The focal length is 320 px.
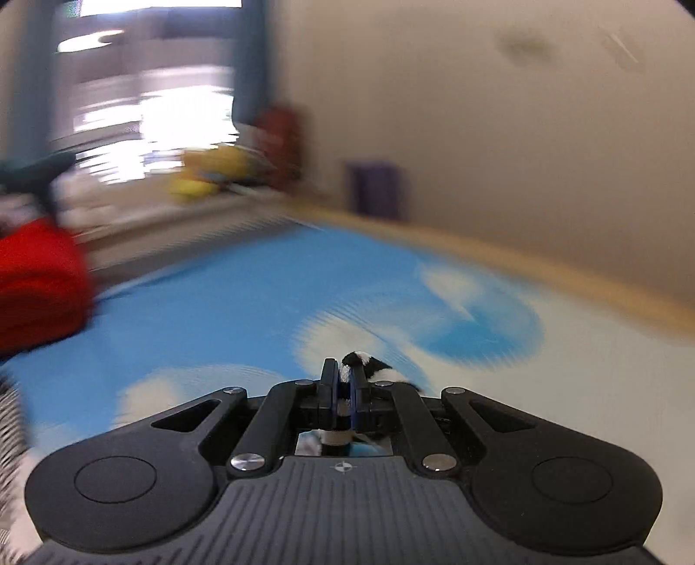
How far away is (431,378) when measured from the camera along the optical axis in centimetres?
42.0

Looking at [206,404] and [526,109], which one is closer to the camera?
[206,404]

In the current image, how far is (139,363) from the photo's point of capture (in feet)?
1.522

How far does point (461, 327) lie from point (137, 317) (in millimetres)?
662

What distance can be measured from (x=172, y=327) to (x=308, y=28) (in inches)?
58.16

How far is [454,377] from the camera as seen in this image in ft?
1.360

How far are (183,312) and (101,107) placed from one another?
1.721m

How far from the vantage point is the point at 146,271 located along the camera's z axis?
858mm

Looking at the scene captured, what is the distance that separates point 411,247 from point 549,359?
0.534 metres

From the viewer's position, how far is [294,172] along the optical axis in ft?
4.251

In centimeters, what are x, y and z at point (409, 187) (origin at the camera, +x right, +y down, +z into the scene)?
(26.4, -42.6, 125.8)

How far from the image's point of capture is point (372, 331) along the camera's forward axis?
535mm

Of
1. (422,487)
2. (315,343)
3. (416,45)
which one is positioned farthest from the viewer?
(416,45)

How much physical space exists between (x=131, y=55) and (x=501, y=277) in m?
2.274

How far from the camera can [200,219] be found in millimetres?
1132

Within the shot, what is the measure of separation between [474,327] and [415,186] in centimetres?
86.3

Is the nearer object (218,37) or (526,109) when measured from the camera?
(526,109)

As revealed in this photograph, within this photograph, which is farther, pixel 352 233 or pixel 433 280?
pixel 352 233

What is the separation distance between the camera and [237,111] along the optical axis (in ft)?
4.969

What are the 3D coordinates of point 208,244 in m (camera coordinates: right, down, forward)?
(-0.480, -0.171, 1.072)

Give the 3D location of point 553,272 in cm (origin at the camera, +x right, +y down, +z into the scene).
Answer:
(47.6, -4.6, 63.1)

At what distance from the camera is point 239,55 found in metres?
1.448

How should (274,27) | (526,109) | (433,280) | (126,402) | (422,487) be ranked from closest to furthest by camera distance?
1. (422,487)
2. (126,402)
3. (433,280)
4. (526,109)
5. (274,27)
